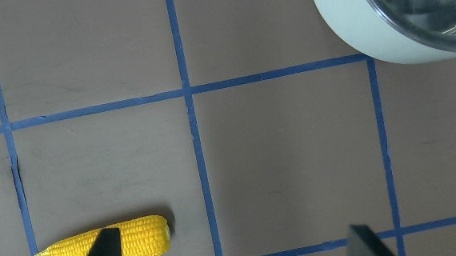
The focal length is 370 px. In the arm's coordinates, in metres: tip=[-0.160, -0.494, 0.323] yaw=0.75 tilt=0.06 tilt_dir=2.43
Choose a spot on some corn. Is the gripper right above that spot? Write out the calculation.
Corn: pixel (146, 234)
Going straight down, the gripper lands at: (213, 136)
Offset right in the image ~ -0.082 m
Offset up in the image ~ -0.112 m
Image right, in the arm's axes = (cos(yaw), sin(yaw)) = (cos(0.75), sin(0.75)) = (0.732, 0.682)
Image up, in the arm's axes = (-sin(yaw), cos(yaw)) = (-0.682, 0.732)
Move = offset right * image right + offset up * image up = -0.082 * (0.732, 0.682) + (-0.112) * (-0.682, 0.732) = (0.016, -0.138) m
New position = tip + move = (-0.160, -0.494) + (0.016, -0.138) = (-0.144, -0.632) m
Distance to move = sqrt(0.016**2 + (-0.138)**2) = 0.139 m
Lined up (within 0.02 m)? 0.139 >= 0.02, so no
